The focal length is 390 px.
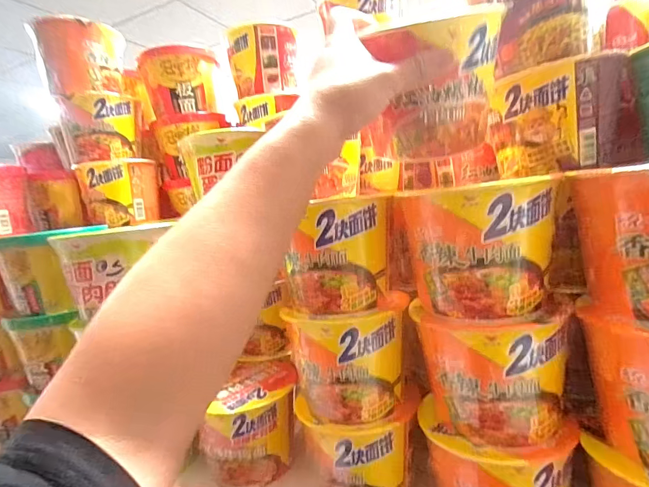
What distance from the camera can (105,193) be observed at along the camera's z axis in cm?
63.5

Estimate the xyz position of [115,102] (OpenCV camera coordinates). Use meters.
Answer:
(-0.346, -0.233, 0.638)

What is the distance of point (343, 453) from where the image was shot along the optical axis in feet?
1.243

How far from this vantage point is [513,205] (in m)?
0.288

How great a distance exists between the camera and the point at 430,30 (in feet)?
0.970

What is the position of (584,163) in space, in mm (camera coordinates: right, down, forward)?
(257, -79, 381)

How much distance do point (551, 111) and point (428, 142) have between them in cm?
13.9

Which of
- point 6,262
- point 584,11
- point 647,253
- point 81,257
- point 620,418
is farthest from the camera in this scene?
point 6,262

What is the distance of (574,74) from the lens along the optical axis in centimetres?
36.0

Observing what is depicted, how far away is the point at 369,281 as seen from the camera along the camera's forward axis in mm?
371

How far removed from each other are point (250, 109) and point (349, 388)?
1.565 ft

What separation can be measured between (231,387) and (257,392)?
4.2 cm

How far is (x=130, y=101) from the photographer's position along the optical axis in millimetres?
660

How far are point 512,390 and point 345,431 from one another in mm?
160

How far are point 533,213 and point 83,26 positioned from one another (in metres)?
0.688

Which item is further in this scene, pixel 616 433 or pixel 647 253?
pixel 616 433

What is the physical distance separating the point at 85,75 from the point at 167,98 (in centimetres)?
12.2

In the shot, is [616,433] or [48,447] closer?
[48,447]

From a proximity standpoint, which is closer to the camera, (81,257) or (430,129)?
(430,129)

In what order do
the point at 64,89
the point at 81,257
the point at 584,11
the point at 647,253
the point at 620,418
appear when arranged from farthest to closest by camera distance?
the point at 64,89, the point at 81,257, the point at 584,11, the point at 620,418, the point at 647,253

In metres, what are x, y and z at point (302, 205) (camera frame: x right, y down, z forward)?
(-0.016, -0.029, 0.294)

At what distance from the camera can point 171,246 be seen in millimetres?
230

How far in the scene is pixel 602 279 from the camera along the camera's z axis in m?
0.305
